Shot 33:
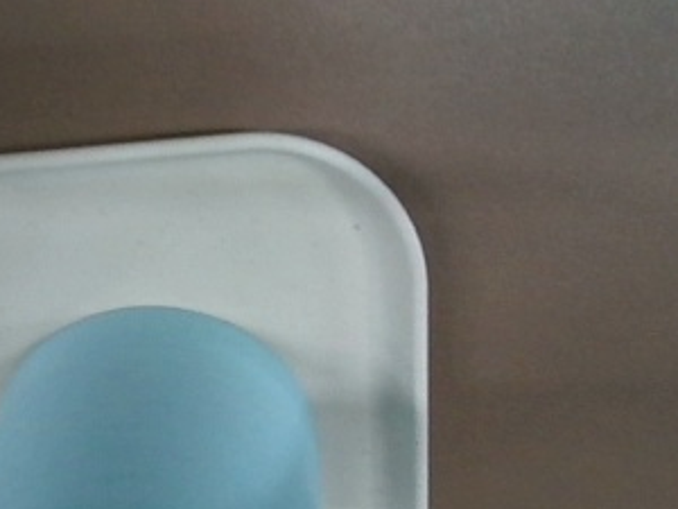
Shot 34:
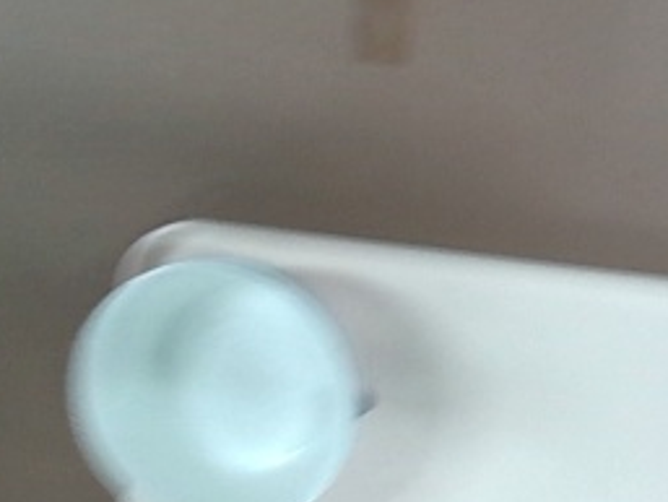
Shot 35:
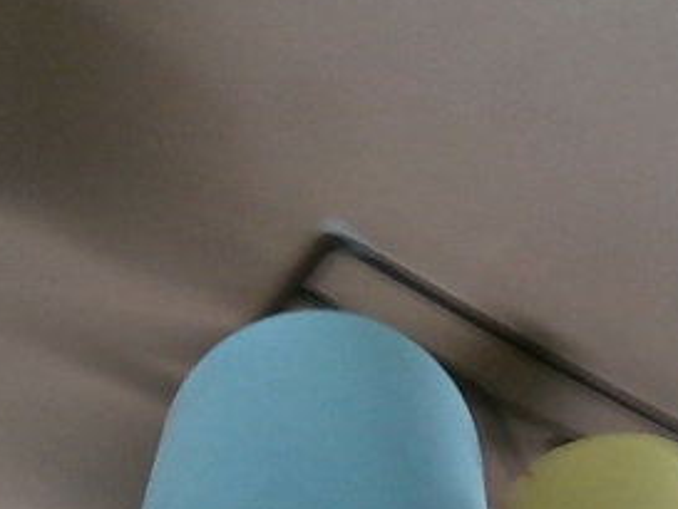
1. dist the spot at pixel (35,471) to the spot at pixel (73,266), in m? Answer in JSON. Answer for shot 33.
{"estimate_m": 0.052}
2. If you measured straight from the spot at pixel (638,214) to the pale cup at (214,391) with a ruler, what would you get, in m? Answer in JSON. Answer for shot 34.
{"estimate_m": 0.211}
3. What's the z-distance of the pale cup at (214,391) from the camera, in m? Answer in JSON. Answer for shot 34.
{"estimate_m": 0.482}
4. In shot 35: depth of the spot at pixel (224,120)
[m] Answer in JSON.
{"estimate_m": 0.360}
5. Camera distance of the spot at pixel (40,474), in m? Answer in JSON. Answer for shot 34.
{"estimate_m": 0.531}
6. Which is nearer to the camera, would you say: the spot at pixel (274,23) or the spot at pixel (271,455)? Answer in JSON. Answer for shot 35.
{"estimate": "spot at pixel (271,455)"}
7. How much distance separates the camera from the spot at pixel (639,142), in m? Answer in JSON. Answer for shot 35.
{"estimate_m": 0.384}
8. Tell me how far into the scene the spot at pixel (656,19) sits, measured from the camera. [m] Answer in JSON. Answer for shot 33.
{"estimate_m": 0.190}
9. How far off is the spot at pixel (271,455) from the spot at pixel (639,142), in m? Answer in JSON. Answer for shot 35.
{"estimate_m": 0.274}
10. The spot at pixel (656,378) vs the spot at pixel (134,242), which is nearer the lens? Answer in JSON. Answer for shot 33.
{"estimate": "spot at pixel (134,242)"}
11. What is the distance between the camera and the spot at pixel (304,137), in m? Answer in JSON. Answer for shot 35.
{"estimate_m": 0.367}
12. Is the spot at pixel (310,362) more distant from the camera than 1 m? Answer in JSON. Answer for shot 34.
{"estimate": false}
